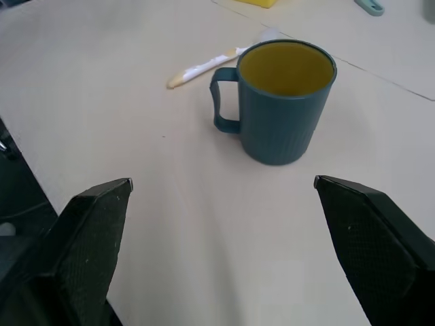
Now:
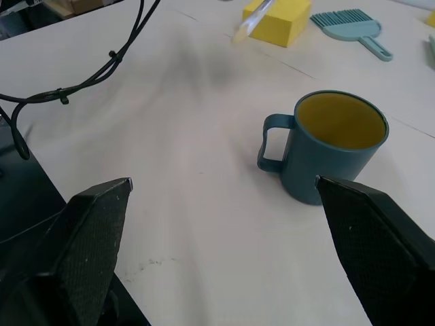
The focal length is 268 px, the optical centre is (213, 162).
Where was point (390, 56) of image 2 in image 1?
[381, 9]
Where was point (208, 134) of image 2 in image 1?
[174, 99]
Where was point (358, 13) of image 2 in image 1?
out of view
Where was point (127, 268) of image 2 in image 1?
hidden
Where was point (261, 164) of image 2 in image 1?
[218, 124]
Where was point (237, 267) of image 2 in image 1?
[188, 227]
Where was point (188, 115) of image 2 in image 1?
[157, 82]
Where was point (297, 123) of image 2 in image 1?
[239, 78]
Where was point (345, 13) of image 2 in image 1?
out of view
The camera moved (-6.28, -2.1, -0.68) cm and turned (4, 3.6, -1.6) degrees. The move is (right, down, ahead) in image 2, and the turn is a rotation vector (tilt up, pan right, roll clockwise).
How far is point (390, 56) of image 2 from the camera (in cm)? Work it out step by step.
In image 1: (381, 9)
Lens distortion: small
Corrected for the turn = (381, 9) rotated by (-4, -3.6, 1.6) degrees = (357, 42)
Parallax in x = 357 - 390 = -33 px
Pixels from centre = 357 - 213 = 144 px
Depth = (focal length · move right - pixels from centre · move ahead) / parallax = (268 · (-6.28) - 144 · (-0.68)) / (-33) = (-1683.04 - (-97.92)) / (-33) = -1585.12 / (-33) = 48.0 cm
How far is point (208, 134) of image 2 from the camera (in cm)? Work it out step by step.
In image 1: (174, 99)
Lens distortion: small
Corrected for the turn = (174, 99) rotated by (-4, -3.6, 1.6) degrees = (159, 117)
Parallax in x = 159 - 208 = -49 px
Pixels from centre = 159 - 213 = -54 px
Depth = (focal length · move right - pixels from centre · move ahead) / parallax = (268 · (-6.28) - (-54) · (-0.68)) / (-49) = (-1683.04 - 36.72) / (-49) = -1719.76 / (-49) = 35.1 cm
